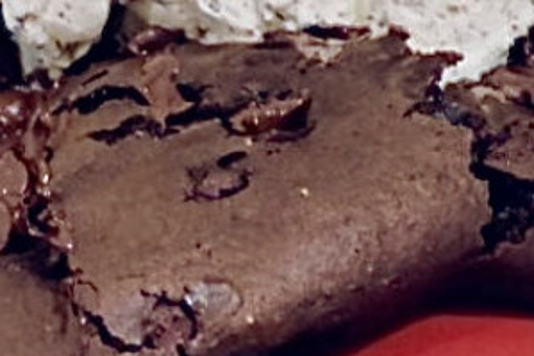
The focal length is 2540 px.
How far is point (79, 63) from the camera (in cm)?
52.9
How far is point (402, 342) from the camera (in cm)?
47.5
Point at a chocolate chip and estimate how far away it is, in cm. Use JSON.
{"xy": [274, 117], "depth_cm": 47.9}
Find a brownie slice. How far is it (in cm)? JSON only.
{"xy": [250, 213], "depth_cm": 46.8}
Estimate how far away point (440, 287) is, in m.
0.471
